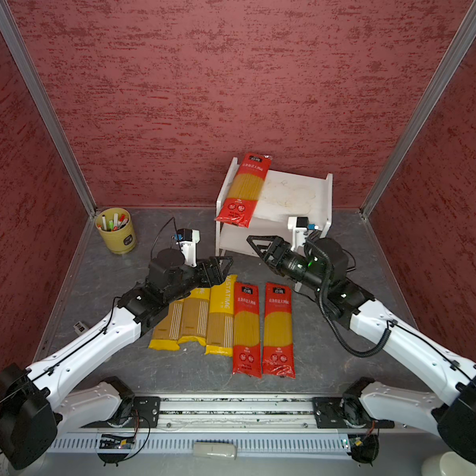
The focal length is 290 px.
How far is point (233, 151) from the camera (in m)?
1.04
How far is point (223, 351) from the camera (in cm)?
83.7
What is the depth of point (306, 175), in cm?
86.0
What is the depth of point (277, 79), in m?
0.85
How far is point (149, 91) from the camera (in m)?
0.88
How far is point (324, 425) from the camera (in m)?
0.73
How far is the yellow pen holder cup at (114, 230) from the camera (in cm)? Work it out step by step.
Opposite edges: (113, 207), (115, 252)
Real size ~ 16.0 cm
Size in pixels = sqrt((115 - 113)**2 + (252 - 207)**2) = 45 px
Depth = focal length * real size / size in pixels = 290 * 16.0 / 45 = 103.1 cm
